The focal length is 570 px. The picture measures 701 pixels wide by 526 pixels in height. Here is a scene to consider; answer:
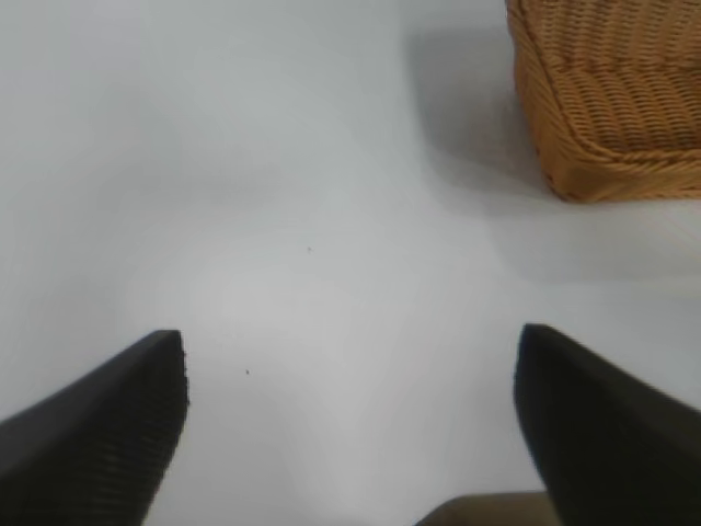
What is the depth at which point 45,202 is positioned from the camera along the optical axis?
402 millimetres

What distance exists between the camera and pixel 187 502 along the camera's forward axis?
310mm

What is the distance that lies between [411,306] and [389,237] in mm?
55

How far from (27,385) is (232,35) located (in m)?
0.325

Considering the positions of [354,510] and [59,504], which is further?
[354,510]

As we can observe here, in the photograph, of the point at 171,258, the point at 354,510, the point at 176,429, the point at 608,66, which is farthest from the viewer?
the point at 608,66

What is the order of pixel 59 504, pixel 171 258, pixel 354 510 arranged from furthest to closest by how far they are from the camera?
pixel 171 258, pixel 354 510, pixel 59 504

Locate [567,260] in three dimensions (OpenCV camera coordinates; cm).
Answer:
(14.8, 0.8, 40.0)

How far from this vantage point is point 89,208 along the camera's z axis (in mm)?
401

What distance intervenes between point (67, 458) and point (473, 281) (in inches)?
13.12

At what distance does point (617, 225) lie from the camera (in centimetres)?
41.8

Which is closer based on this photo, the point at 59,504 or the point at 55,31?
the point at 59,504

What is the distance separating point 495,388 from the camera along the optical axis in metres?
0.350

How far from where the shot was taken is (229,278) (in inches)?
14.88

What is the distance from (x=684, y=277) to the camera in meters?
0.398

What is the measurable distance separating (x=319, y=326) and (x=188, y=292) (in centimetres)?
8.9

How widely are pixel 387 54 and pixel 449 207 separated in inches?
6.62

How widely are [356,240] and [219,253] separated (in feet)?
0.311

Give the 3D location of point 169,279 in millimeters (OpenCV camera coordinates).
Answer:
(-124, 21, 375)

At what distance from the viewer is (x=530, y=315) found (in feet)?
1.236

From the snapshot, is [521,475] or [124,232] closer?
[521,475]

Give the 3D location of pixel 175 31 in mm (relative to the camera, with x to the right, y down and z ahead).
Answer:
(-159, -190, 499)

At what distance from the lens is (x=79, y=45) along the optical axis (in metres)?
0.484
